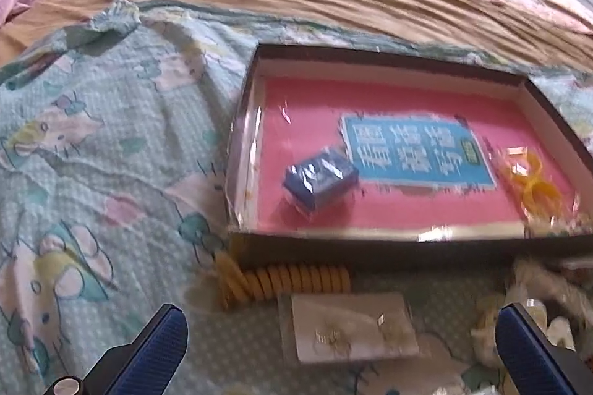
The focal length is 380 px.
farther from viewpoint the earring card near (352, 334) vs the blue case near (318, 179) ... blue case
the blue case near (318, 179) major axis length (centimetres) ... 4.6
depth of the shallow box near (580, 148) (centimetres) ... 30.9
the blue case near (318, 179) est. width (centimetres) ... 3.2
